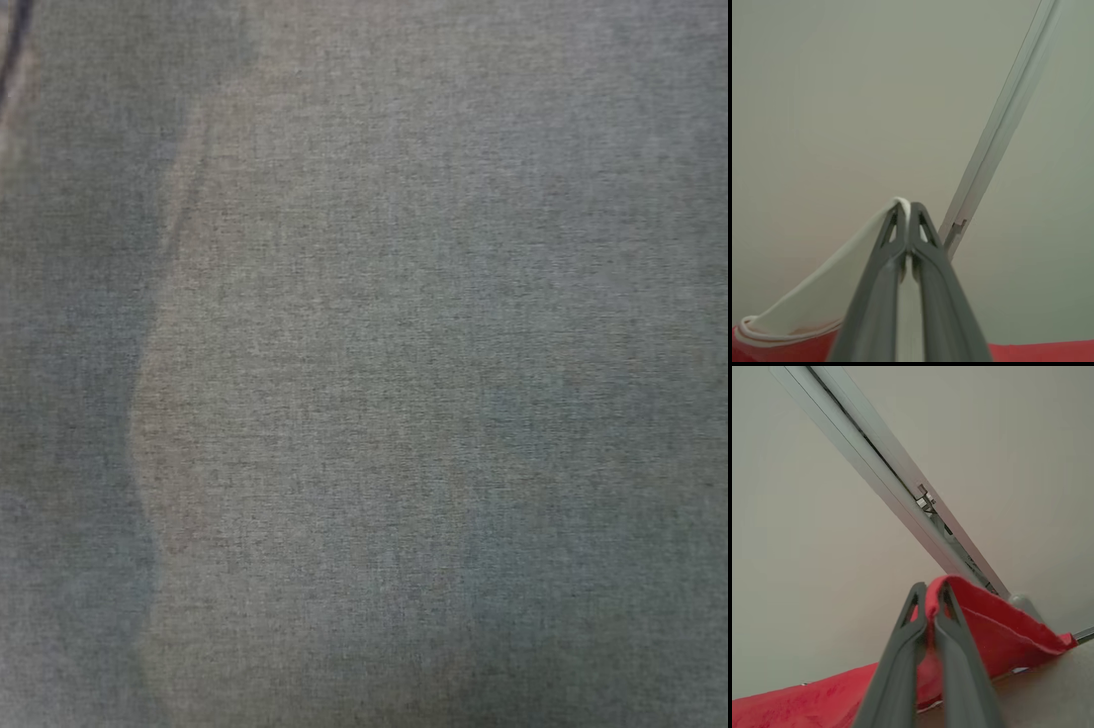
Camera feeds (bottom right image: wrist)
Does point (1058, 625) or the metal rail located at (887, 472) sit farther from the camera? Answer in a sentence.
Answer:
The farther one is point (1058, 625).
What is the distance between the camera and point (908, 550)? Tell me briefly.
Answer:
Approximately 38.1 cm.
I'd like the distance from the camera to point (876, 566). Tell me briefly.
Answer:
About 40.2 cm.
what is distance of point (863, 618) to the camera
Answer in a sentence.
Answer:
I'd say 45.8 cm.
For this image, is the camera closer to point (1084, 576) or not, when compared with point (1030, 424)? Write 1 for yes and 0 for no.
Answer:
0
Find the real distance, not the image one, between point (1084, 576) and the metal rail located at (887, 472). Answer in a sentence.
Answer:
That's roughly 33.2 cm.
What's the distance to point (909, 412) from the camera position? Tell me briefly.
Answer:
Approximately 29.6 cm.
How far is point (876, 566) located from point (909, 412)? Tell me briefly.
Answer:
Roughly 22.7 cm.
